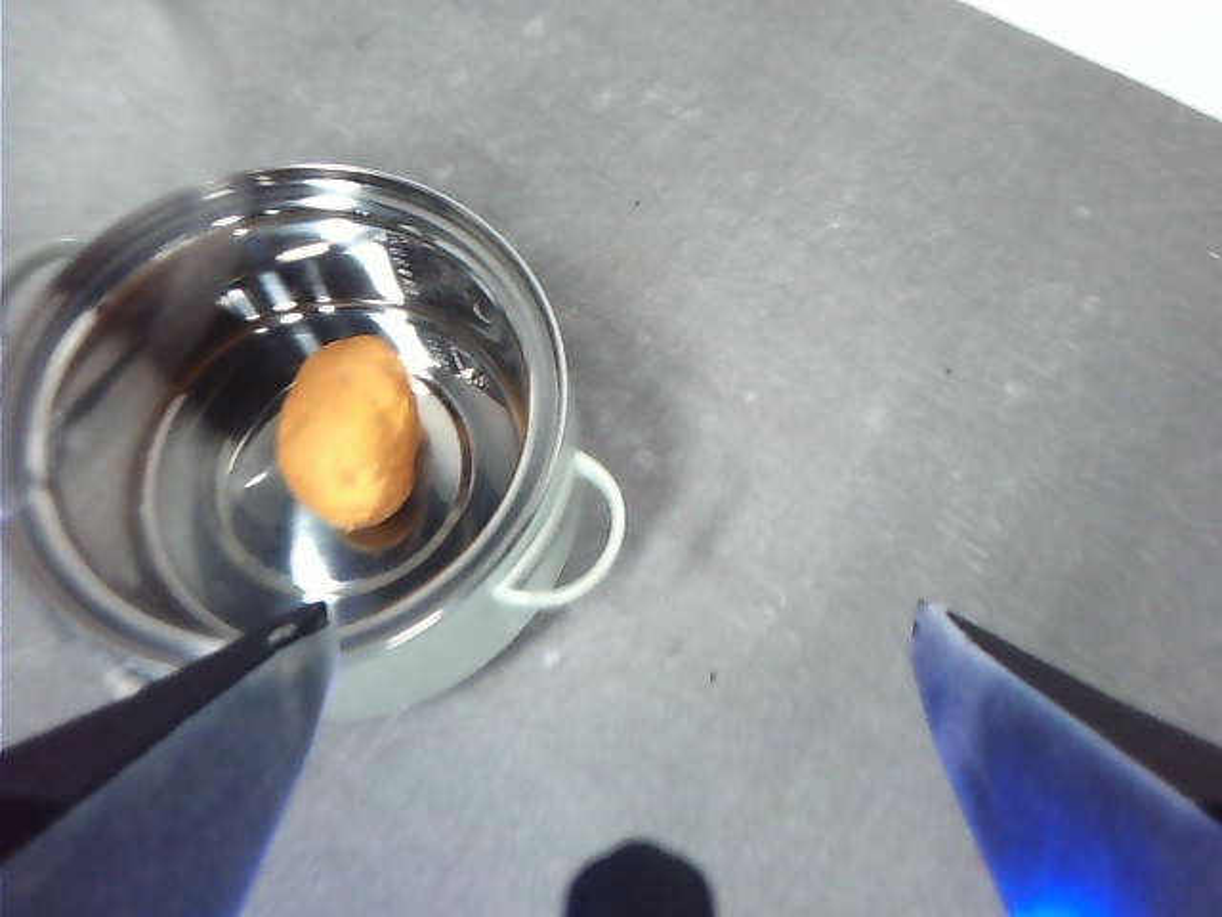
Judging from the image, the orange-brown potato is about 9 centimetres long.
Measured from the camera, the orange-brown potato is 39 centimetres away.
